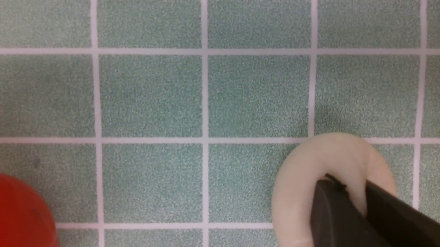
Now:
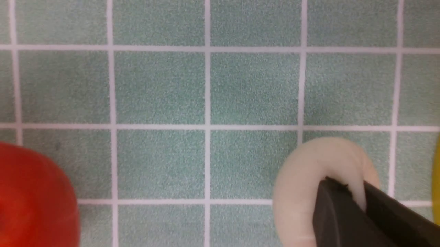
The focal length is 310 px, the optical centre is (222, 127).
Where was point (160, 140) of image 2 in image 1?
[152, 155]
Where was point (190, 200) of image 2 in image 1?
[186, 223]
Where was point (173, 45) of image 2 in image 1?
[165, 48]
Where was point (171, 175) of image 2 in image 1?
[164, 195]
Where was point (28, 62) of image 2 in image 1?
[2, 68]
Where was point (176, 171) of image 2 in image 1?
[170, 190]
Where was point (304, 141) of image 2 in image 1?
hidden
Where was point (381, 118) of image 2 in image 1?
[403, 129]
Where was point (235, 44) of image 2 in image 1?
[236, 46]
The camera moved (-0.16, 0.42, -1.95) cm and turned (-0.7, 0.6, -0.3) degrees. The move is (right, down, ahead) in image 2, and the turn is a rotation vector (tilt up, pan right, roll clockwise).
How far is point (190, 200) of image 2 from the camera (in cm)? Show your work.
Match in image 1: (186, 223)
Lens distortion: small
With the camera's turn undone = (186, 223) rotated by (0.7, -0.6, 0.3) degrees = (182, 219)
Parallax in y = 219 - 200 = 19 px
Pixels from centre = 219 - 127 = 92 px
Depth = (focal length · move down - pixels from centre · move ahead) / parallax = (310 · 0.42 - 92 · (-1.95)) / 19 = (130.2 - (-179.4)) / 19 = 309.6 / 19 = 16.3 cm
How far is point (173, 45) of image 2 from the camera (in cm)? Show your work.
Match in image 1: (165, 48)
Lens distortion: small
With the camera's turn undone = (165, 48) rotated by (0.7, -0.6, 0.3) degrees = (162, 43)
Parallax in x = 162 - 173 = -11 px
Pixels from centre = 162 - 222 = -60 px
Depth = (focal length · move right - pixels from centre · move ahead) / parallax = (310 · (-0.16) - (-60) · (-1.95)) / (-11) = (-49.6 - 117) / (-11) = -166.6 / (-11) = 15.1 cm
